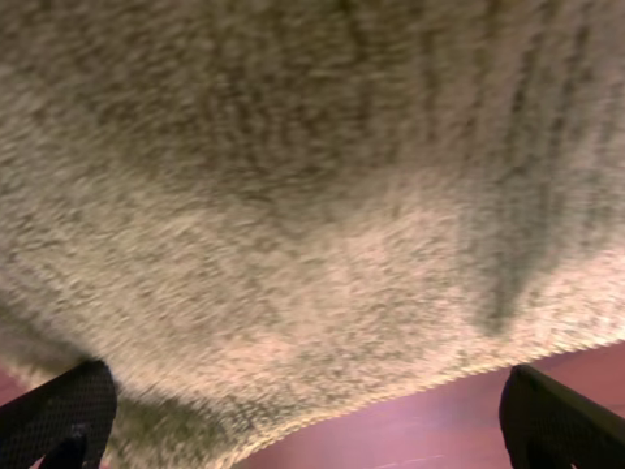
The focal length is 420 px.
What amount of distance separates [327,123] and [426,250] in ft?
0.12

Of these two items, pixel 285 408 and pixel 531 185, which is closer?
pixel 531 185

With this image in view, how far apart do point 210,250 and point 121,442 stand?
0.239 ft

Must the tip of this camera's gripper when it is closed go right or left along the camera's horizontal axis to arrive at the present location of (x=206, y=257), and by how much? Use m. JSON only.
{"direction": "left", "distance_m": 0.017}

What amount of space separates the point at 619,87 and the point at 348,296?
60 mm

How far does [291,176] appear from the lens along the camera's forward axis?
7.0 centimetres

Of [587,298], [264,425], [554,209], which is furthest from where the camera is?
[264,425]

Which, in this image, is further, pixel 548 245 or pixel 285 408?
pixel 285 408

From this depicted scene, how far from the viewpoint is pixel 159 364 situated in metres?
0.10

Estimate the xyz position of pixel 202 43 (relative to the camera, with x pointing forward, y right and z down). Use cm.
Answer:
(5.5, -1.4, -2.5)

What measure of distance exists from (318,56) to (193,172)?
2.7 cm

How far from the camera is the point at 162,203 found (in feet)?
0.23

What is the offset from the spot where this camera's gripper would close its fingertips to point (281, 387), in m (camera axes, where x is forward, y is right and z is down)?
(0.018, -0.005, 0.007)

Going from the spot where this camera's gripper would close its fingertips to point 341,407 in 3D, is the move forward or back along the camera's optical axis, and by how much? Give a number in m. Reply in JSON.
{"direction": "forward", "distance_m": 0.029}

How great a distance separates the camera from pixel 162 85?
5.8 cm

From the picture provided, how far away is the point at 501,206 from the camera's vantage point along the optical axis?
8.0 cm

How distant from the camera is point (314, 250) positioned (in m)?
0.08

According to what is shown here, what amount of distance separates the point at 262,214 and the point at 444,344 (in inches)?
2.49

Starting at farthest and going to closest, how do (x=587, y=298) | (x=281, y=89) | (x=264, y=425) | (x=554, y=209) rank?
(x=264, y=425), (x=587, y=298), (x=554, y=209), (x=281, y=89)

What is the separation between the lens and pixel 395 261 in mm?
87

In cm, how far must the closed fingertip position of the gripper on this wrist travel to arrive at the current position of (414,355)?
3.4

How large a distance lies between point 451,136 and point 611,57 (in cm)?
2.4

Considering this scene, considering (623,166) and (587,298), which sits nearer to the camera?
(623,166)

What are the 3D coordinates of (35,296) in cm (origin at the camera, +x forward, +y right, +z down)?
(8.1, -5.4, 1.2)

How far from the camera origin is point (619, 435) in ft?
0.21

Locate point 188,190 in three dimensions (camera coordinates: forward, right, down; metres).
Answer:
(0.070, -0.021, -0.007)

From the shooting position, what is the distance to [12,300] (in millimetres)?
81
